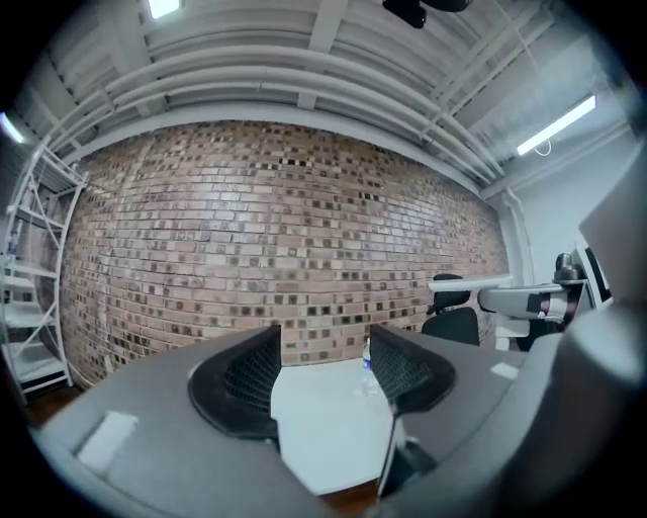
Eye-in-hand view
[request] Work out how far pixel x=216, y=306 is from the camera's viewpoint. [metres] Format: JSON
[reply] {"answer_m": 0.616}
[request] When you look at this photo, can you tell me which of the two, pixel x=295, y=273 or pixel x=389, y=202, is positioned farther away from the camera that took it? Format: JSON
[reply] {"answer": "pixel x=389, y=202"}
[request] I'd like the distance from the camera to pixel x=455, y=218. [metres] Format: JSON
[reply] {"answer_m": 1.241}
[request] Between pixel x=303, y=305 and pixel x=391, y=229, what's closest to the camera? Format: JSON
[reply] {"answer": "pixel x=303, y=305"}
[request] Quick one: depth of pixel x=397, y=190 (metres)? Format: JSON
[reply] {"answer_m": 1.060}
